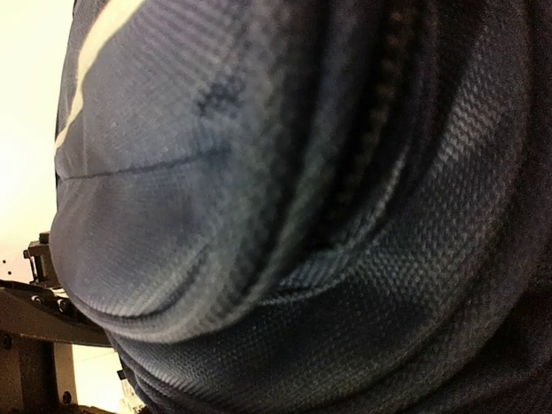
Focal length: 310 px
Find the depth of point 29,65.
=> Estimated at 356mm.
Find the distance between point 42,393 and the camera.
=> Point 42,393 sits about 117mm away.
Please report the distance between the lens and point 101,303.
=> 84mm, roughly.
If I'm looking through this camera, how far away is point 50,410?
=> Depth: 119mm.
